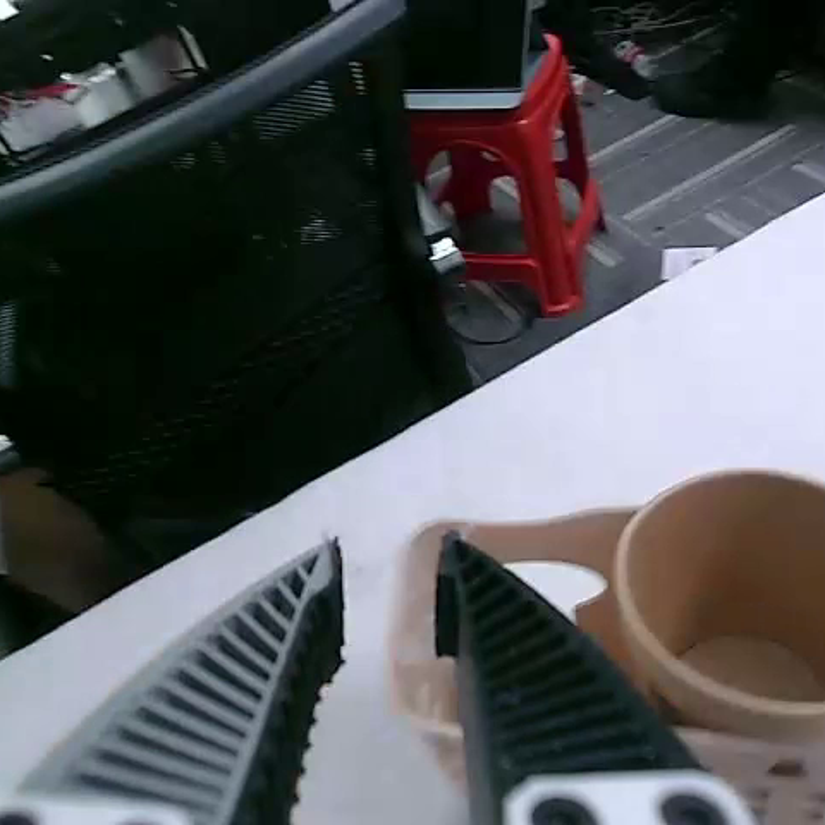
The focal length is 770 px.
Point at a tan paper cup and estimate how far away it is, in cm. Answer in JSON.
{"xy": [774, 602], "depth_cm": 26.7}
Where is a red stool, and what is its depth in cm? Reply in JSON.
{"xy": [514, 136], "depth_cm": 130.2}
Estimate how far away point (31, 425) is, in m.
0.669
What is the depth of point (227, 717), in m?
0.092
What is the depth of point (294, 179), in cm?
57.4
